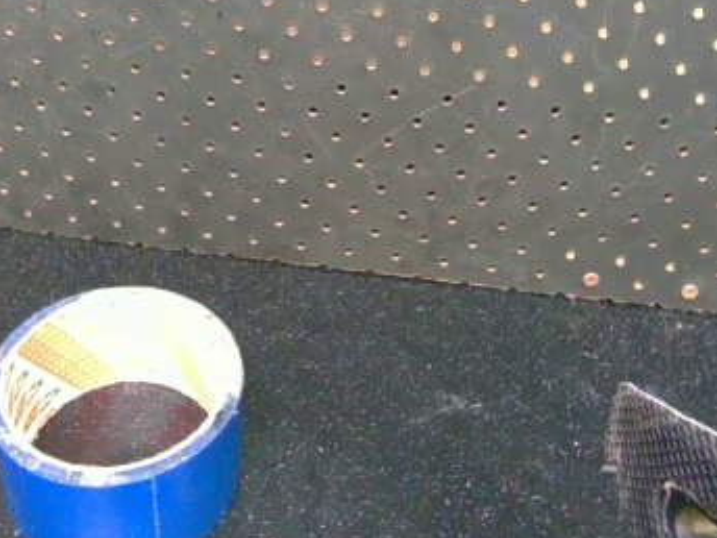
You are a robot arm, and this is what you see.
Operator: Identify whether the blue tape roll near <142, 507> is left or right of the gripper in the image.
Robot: Left
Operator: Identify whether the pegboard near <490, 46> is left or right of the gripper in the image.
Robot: Right
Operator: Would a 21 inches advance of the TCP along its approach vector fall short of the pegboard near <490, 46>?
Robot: No
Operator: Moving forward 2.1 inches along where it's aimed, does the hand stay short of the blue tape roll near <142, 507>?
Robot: Yes
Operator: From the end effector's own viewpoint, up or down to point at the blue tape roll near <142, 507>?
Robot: Down
